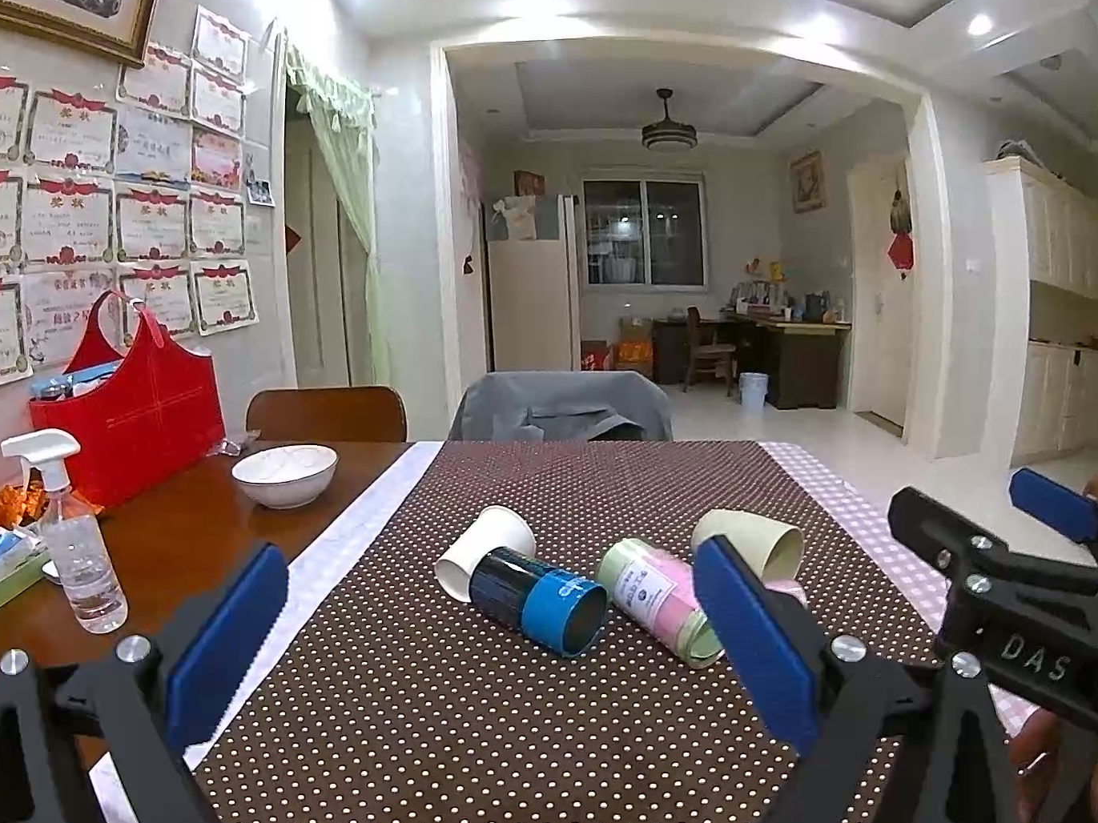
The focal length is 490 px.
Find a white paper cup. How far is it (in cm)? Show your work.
Location: (499, 527)
Endpoints: (438, 581), (525, 521)
Span in the image = sqrt((525 - 438)^2 + (581 - 521)^2) = 106 px
True span ≈ 10.5 cm
Distance = focal length * true span / span in the image = 490 * 10.5 / 106 = 48.5 cm
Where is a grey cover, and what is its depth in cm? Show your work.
Location: (525, 404)
Endpoints: (459, 406), (668, 405)
Span in the image = sqrt((668 - 459)^2 + (406 - 405)^2) = 209 px
True span ≈ 49.5 cm
Distance = focal length * true span / span in the image = 490 * 49.5 / 209 = 116.1 cm
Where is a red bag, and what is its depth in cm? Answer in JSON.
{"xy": [147, 422], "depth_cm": 75.5}
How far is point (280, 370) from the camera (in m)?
1.604
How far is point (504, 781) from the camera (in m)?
0.246
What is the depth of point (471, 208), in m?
3.205
